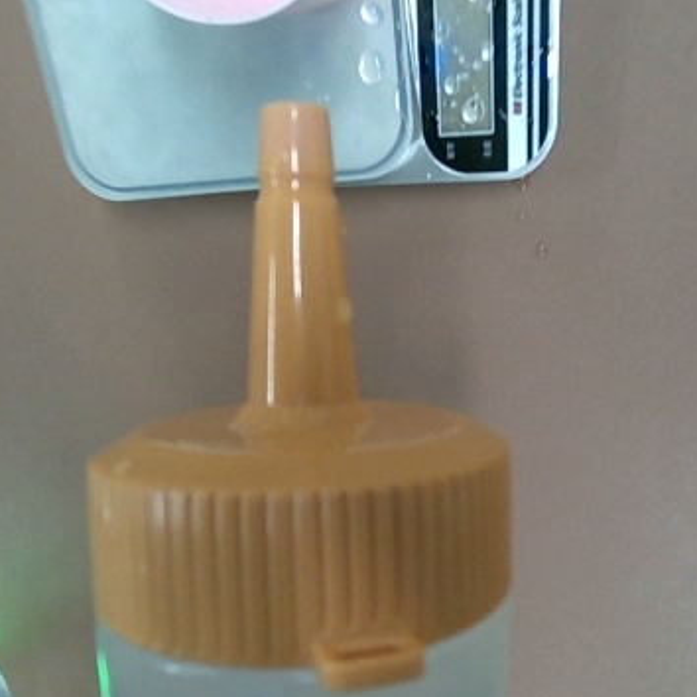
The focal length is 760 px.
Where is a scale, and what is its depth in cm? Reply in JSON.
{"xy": [430, 63], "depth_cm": 28.6}
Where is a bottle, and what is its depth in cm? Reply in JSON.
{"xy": [304, 550], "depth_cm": 15.1}
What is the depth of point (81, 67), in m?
0.295
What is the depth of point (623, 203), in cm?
31.5
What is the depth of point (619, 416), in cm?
35.6
